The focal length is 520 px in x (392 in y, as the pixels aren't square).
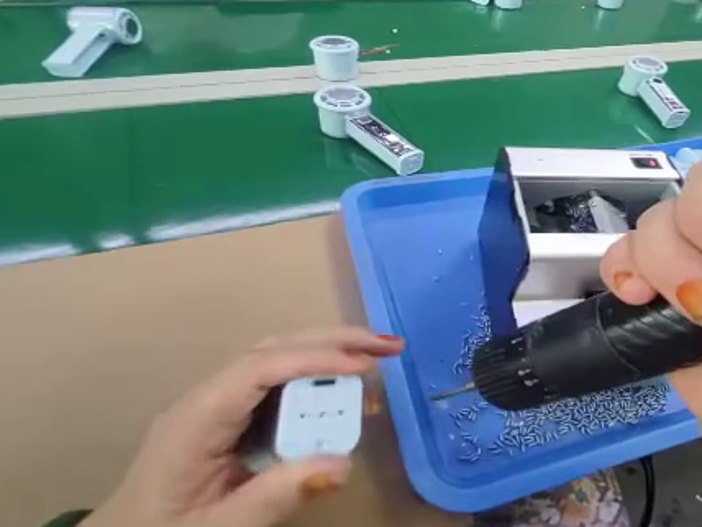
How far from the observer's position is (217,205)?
1.548 m

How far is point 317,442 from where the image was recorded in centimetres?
22.6

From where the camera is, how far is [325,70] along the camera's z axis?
66.6cm

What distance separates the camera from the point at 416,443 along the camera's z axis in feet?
1.094

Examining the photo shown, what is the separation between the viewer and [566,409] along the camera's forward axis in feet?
1.175

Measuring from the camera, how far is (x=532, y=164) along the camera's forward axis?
321mm

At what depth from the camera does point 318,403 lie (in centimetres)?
23.2

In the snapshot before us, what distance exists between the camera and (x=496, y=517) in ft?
1.508

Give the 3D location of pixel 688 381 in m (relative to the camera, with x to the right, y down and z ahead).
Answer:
(0.101, 0.049, 0.147)

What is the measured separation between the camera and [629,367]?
0.467ft
